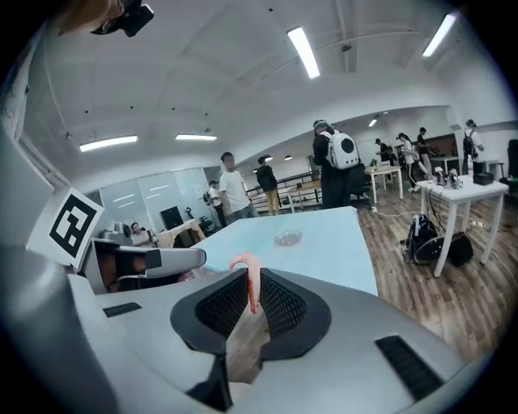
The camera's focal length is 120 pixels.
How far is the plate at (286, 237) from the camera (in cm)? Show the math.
True size: about 15.9 cm
Edges: (273, 238), (301, 238)
Size in pixels = 301 - 273 = 28 px
Depth = focal length * true size / size in pixels = 120 * 15.9 / 28 = 68.1 cm
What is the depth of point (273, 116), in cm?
310.8
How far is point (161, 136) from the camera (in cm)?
270.6
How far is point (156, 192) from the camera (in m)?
2.719
